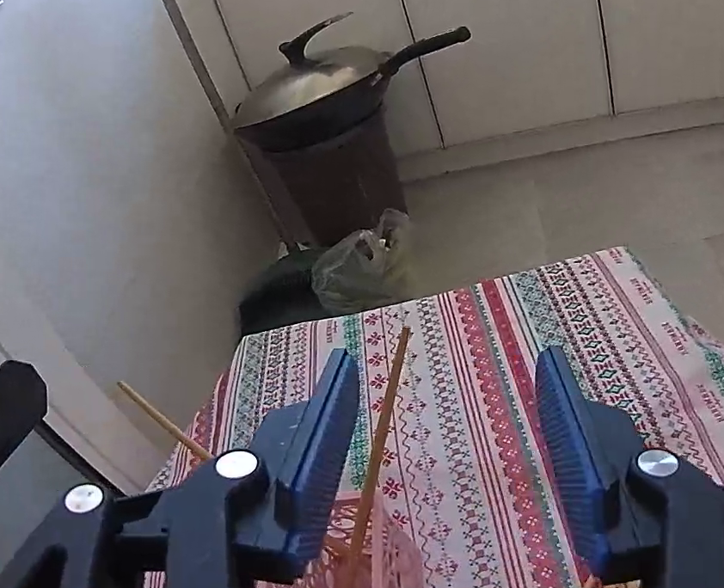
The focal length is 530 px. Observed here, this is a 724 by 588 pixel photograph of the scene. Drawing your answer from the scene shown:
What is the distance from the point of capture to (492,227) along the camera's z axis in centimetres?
105.7

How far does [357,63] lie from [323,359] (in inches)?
22.49

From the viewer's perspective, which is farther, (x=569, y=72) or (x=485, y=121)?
(x=485, y=121)

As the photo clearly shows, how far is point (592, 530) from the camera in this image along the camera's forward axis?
7.1 cm

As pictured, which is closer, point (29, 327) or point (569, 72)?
point (29, 327)

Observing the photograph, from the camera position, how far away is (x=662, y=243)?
2.756ft

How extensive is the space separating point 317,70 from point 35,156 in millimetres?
506

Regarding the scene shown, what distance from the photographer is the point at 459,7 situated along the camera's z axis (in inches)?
37.41

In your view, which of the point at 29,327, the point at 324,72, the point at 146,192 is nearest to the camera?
the point at 29,327

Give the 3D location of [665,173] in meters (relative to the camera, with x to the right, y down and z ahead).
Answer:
(0.642, -0.250, 0.977)

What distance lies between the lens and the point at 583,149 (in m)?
1.136

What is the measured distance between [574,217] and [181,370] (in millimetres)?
784

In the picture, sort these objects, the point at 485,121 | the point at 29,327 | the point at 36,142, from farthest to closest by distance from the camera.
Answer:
the point at 485,121 → the point at 36,142 → the point at 29,327

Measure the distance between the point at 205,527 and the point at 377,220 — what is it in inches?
38.88

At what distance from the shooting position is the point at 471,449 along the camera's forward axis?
1.322ft

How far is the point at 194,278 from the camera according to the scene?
898 mm

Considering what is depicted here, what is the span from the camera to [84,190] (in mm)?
659

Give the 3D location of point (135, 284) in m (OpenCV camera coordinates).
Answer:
(-0.344, -0.006, 0.751)

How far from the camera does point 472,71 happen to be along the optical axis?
1045 mm

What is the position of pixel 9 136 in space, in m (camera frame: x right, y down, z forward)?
(-0.439, -0.171, 0.521)

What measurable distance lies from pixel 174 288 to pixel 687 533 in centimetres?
86.0

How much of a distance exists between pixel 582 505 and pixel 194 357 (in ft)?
2.808
